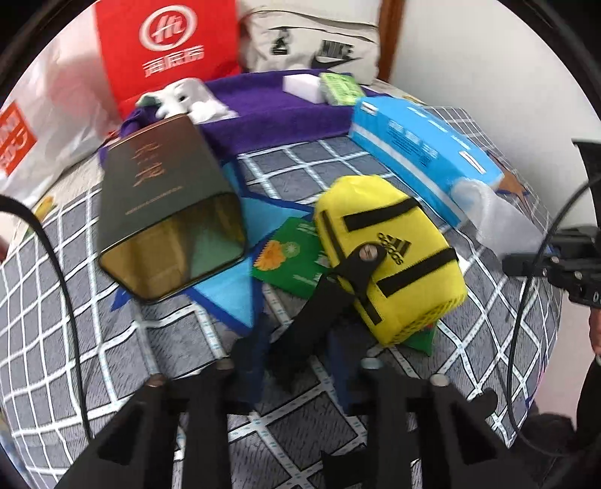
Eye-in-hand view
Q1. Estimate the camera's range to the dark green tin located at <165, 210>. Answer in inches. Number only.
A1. 3

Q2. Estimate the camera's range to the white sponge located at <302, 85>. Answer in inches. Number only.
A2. 11

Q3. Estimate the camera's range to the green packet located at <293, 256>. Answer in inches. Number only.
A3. 6

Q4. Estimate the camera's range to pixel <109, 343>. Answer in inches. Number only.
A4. 4

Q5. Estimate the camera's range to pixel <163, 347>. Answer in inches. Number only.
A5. 4

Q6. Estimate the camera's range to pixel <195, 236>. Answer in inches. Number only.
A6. 4

